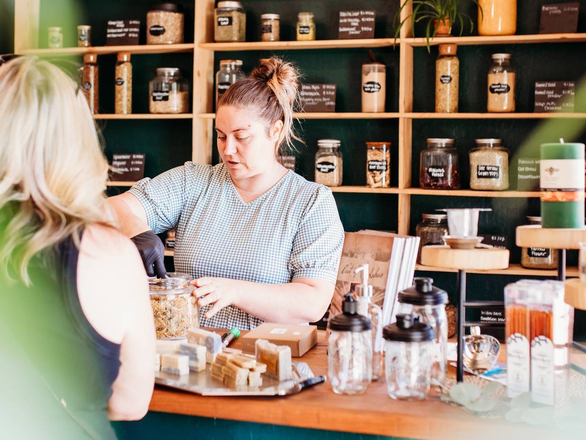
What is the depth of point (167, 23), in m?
3.92
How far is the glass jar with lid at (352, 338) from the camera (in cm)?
151.5
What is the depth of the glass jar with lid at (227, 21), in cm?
384.2
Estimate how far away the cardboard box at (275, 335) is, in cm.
179.6
